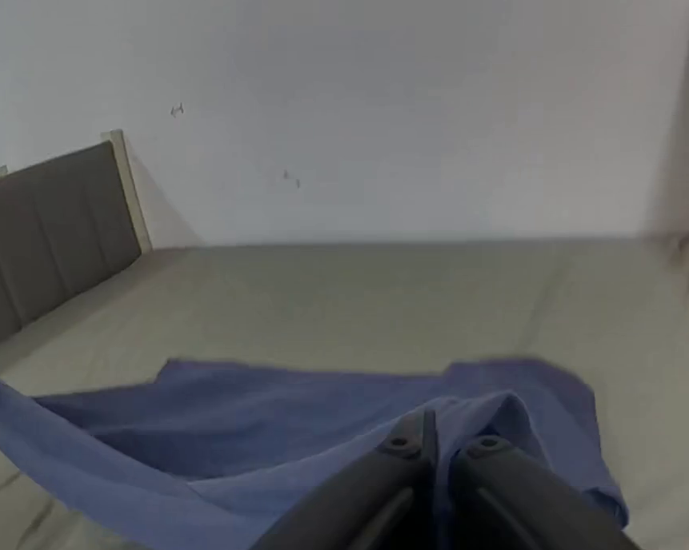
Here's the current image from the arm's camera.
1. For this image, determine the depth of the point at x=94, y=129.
1341 mm
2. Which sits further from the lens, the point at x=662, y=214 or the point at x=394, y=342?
the point at x=662, y=214
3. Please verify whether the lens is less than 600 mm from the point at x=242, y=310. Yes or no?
no
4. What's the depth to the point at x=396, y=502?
80 mm
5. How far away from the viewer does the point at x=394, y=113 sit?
946 mm
